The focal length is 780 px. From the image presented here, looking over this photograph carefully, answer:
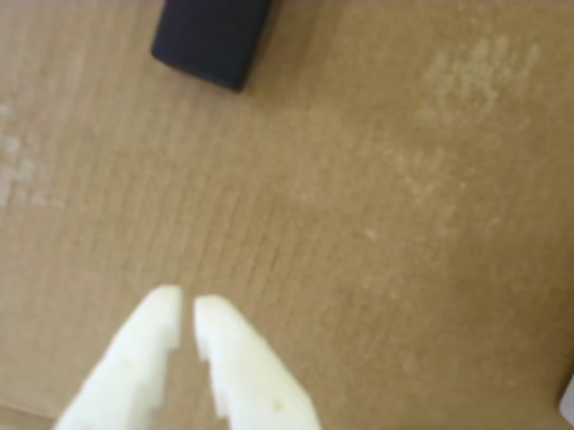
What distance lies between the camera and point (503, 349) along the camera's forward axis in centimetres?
21.8

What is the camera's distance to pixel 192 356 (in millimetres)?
213

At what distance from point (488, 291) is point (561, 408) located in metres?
0.043

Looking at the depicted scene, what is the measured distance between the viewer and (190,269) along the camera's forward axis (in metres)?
0.203

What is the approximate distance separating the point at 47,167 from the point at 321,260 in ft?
0.243

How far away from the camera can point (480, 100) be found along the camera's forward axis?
201 millimetres

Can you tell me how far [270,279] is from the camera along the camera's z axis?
206 millimetres

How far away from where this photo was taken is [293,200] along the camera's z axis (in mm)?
201

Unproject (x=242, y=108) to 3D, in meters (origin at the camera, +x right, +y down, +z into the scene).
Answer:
(-0.012, -0.025, 0.195)

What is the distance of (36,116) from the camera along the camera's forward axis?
0.190m

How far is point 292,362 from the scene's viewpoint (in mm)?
213

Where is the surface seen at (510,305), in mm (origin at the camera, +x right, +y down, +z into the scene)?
(61, 28, 214)

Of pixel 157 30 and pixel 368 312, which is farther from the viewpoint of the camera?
pixel 368 312

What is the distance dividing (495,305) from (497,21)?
77mm

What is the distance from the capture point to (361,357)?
214 millimetres

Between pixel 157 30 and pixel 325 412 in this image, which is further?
pixel 325 412

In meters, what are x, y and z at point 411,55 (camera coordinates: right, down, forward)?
(0.031, -0.039, 0.197)

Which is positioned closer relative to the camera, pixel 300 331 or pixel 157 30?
pixel 157 30

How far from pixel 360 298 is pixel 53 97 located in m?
0.095

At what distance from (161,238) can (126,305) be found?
2.1 cm

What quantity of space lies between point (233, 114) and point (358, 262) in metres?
0.052
